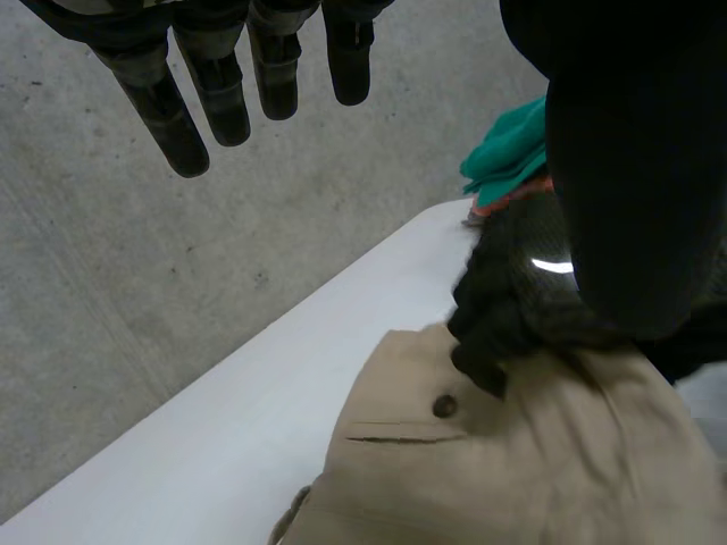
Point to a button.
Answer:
(445, 404)

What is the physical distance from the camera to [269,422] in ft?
1.483

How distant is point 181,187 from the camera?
637mm

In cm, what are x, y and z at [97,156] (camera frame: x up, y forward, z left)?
(15.5, 56.8, 34.4)

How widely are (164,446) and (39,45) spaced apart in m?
0.497

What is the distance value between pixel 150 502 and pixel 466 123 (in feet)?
3.252

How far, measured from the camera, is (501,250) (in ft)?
0.718

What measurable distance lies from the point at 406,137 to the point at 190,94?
0.453 meters

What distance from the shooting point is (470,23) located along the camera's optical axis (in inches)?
43.00

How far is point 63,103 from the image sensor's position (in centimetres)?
54.4

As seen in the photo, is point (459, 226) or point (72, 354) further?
point (459, 226)

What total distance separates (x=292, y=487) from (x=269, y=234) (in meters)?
0.456

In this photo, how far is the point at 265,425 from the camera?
45.3 centimetres

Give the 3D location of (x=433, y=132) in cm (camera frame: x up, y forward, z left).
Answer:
(32.4, 99.9, -15.4)

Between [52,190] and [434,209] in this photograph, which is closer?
[52,190]

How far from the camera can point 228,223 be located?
0.685 m

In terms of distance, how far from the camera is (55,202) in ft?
1.766

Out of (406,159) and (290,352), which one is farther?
(406,159)
